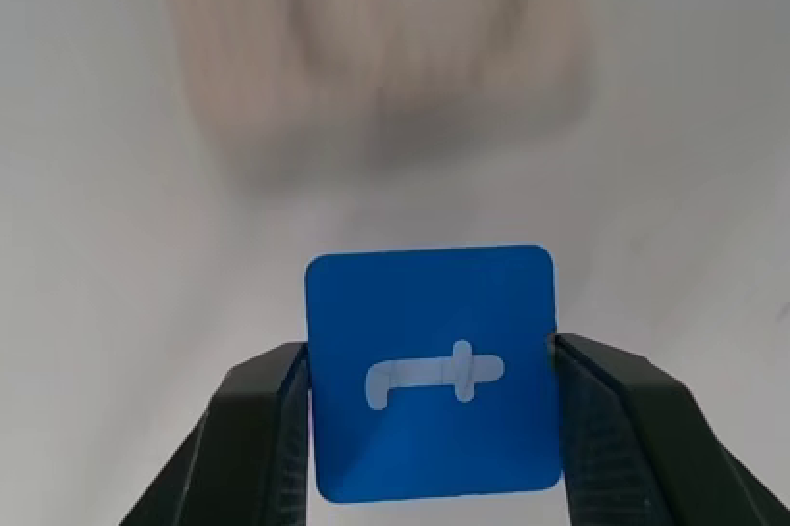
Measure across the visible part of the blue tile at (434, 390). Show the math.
Actual size ≈ 3.1 cm
Opposite edges: (428, 252), (439, 496)
Size in pixels = sqrt((439 - 428)^2 + (496 - 252)^2) = 244 px
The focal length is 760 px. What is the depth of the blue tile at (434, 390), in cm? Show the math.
Depth = focal length * actual size / size in pixels = 760 * 3.1 / 244 = 9.7 cm
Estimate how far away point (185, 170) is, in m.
0.13
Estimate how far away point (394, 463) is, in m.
0.10
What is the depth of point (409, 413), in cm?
9.6
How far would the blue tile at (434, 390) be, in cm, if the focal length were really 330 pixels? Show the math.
Depth = focal length * actual size / size in pixels = 330 * 3.1 / 244 = 4.2 cm
